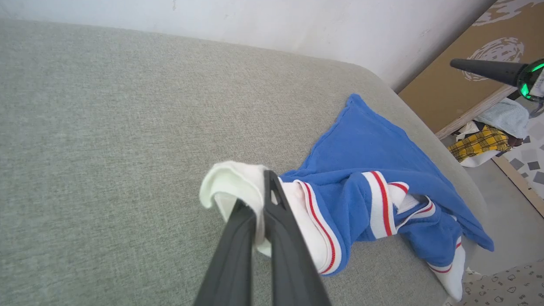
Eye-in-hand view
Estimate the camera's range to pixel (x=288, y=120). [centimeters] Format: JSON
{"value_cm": 28.1}
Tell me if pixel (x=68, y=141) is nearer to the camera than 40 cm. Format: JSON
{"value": true}
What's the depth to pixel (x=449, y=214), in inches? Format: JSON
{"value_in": 11.6}
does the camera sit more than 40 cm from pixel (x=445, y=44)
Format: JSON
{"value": true}
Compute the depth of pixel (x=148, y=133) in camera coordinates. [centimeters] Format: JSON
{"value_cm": 19.1}
